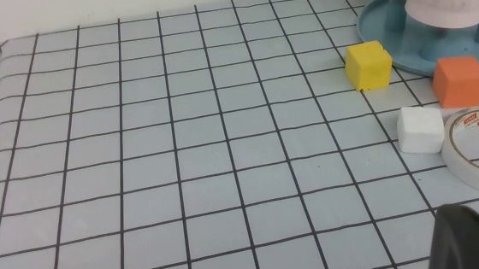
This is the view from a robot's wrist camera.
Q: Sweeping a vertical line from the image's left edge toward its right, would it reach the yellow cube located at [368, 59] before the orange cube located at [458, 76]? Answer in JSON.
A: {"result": "yes"}
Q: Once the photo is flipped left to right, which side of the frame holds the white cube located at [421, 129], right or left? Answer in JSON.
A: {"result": "left"}
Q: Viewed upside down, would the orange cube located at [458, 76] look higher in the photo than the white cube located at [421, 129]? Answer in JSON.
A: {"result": "no"}
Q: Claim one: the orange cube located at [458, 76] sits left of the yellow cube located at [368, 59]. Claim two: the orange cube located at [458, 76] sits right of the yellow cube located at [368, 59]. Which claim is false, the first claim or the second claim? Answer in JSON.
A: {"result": "the first claim"}
